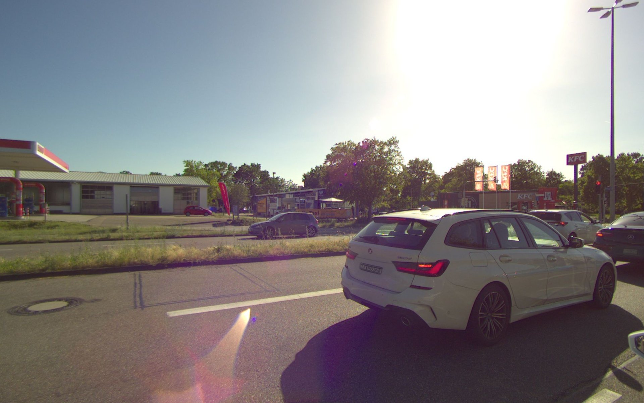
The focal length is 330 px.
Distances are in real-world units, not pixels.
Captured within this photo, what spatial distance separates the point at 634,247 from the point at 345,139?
27.7 m

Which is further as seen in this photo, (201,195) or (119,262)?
(201,195)

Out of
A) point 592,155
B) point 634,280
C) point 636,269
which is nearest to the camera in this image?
point 634,280

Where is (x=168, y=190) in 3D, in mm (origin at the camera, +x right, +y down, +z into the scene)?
(-24697, -2084, 52212)

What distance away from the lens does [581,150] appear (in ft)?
255

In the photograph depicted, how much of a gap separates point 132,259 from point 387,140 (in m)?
28.9

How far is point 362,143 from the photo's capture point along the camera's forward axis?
32889 mm

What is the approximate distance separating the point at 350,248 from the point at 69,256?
6.72m

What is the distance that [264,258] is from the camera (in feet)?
29.0

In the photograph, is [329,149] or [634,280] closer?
[634,280]

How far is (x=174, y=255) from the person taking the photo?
26.6 ft

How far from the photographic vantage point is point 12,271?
20.8 feet

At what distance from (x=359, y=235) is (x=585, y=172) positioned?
240 feet

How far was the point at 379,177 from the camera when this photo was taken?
1385 inches

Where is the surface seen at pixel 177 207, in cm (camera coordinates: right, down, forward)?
(-2366, 59, 5315)

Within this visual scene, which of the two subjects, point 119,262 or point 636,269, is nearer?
point 119,262

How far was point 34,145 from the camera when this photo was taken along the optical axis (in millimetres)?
26170

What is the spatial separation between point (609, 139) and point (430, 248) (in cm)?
2584

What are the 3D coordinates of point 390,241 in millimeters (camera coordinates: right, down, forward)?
(748, 407, 3752)

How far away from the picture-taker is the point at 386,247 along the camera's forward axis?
11.7ft

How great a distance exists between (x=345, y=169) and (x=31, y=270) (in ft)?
84.9

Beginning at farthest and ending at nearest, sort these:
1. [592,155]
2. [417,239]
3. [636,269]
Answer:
[592,155]
[636,269]
[417,239]

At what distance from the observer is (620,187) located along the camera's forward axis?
193ft
